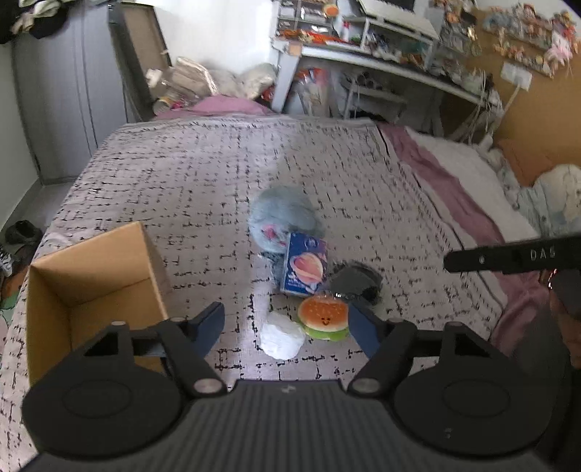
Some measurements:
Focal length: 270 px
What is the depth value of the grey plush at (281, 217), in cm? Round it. Roughly 32 cm.
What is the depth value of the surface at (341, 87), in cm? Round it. Roughly 111 cm.
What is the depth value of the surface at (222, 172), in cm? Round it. Roughly 50 cm.
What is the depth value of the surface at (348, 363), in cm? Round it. Roughly 26 cm.
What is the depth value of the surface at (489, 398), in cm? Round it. Roughly 4 cm.
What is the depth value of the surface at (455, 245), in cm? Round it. Roughly 43 cm.
